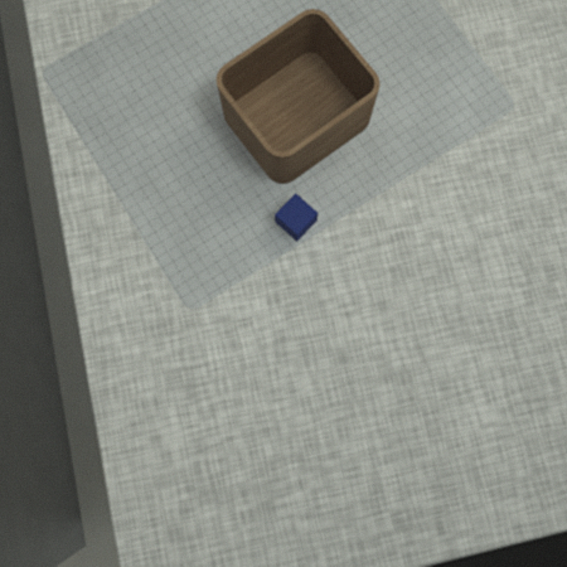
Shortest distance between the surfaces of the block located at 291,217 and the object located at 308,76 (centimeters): 1.9
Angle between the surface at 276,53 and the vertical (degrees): 0
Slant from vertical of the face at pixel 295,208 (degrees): 90
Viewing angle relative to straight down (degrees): 10
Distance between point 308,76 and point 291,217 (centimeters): 15.3
